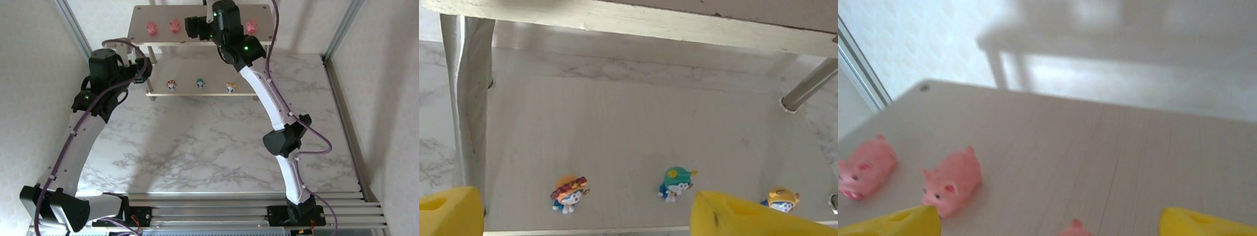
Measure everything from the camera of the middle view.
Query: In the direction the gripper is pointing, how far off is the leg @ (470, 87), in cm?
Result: 9 cm
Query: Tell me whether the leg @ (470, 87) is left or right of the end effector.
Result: Left
